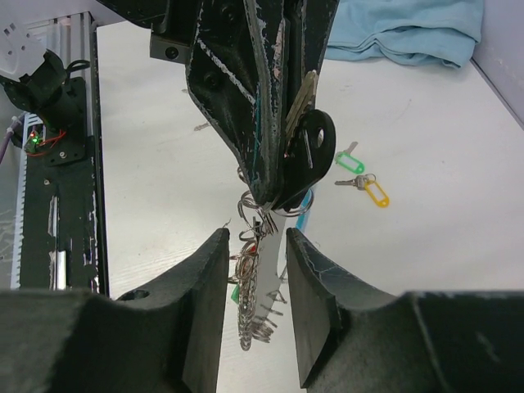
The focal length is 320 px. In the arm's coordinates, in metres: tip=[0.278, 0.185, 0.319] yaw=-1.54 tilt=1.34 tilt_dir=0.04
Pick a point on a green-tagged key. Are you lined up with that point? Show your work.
Green-tagged key: pixel (345, 160)
Where the gripper would land if lowered straight down: (257, 233)
Offset right in the picture ≈ 0.130 m
Offset up in the picture ≈ 0.231 m
Picture right, in the arm's axes = (cos(yaw), sin(yaw)) = (cos(-1.54), sin(-1.54)) = (0.031, -1.000)
Picture up, in the arm's axes = (-sin(yaw), cos(yaw)) = (1.000, 0.031)
Move = offset right × picture right + offset up × picture up = 0.130 × (0.031, -1.000) + 0.231 × (1.000, 0.031) = (0.235, -0.123) m
Goal = tip + move = (0.278, 0.185) + (0.235, -0.123) = (0.513, 0.062) m
Length of the move = √(0.235² + (-0.123)²) = 0.265 m
Lined up (within 0.02 m)? 0.265 ≥ 0.02, so no
